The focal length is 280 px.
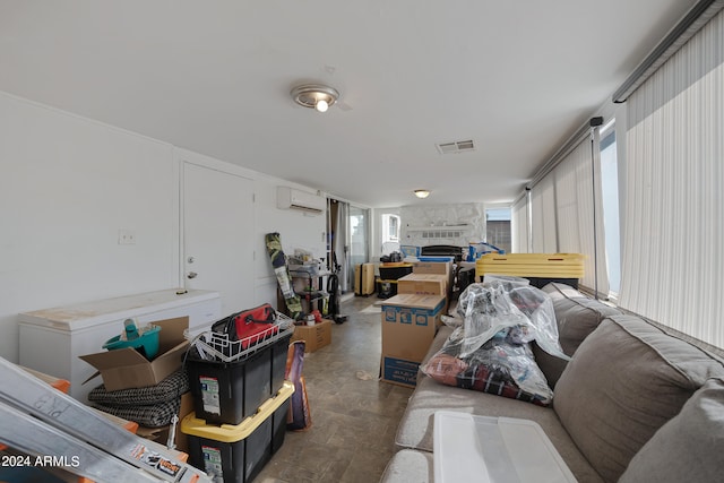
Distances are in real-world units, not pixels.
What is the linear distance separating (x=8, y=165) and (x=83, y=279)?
0.83m

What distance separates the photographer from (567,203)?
268cm

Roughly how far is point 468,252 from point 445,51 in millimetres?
4815

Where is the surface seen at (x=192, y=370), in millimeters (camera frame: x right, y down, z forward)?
(-871, 665, 1431)

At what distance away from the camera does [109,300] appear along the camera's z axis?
7.01ft

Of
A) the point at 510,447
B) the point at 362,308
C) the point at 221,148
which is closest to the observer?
the point at 510,447

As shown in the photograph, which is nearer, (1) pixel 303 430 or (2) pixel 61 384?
(2) pixel 61 384

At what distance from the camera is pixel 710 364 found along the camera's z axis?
0.76 metres

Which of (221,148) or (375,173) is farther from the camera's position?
(375,173)

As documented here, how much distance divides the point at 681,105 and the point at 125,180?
357cm

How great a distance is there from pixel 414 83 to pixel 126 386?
222cm

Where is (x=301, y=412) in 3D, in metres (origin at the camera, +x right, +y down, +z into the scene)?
(-0.41, 1.16, 1.89)

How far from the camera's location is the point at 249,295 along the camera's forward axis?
141 inches

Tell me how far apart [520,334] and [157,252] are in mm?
2977

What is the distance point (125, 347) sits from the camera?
1.37 meters

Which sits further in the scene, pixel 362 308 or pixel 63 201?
pixel 362 308

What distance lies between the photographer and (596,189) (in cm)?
204

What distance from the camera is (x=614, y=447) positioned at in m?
0.85

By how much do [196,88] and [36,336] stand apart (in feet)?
5.81

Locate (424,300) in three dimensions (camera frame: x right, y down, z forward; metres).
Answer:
(0.59, 0.55, 2.61)

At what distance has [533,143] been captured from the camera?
8.78 feet

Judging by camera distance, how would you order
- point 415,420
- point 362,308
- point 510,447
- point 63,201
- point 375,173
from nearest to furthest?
point 510,447 < point 415,420 < point 63,201 < point 375,173 < point 362,308

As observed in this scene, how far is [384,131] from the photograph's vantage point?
2359 millimetres
